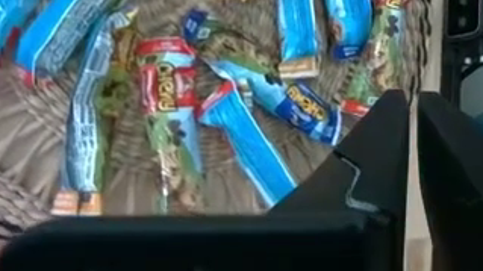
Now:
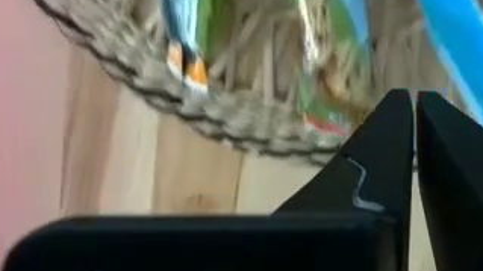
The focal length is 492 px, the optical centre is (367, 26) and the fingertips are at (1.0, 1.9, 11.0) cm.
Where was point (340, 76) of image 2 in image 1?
[188, 193]
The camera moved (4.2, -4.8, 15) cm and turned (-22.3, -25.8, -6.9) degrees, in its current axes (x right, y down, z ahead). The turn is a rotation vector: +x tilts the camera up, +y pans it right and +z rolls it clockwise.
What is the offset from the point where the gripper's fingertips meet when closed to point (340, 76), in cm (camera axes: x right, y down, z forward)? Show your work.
Same point in image 1: (188, 193)
Lens distortion: small
Corrected for the turn = (188, 193) rotated by (22.3, 25.8, 6.9) degrees = (416, -18)
Disparity in y = -18 - 76 = -94 px
Pixels from centre = -18 - 26 = -44 px
Depth = (focal length · move down - pixels from centre · move ahead) / disparity = (492 · (-4.8) - (-44) · 15) / (-94) = (-2361.6 - (-660)) / (-94) = -1701.6 / (-94) = 18.1 cm
Right of the camera = (x - centre x) · depth / focal length = (340 - 367) · 18.1 / 492 = -1.0 cm
Down from the camera = (y - centre y) · depth / focal length = (76 - 26) · 18.1 / 492 = 1.8 cm
Offset = (right, down, depth) - fingertips = (-1.0, 1.8, 18.1) - (1.0, 1.9, 11.0) = (-2.0, -0.1, 7.1) cm
If I closed now, would that point be between the fingertips? no
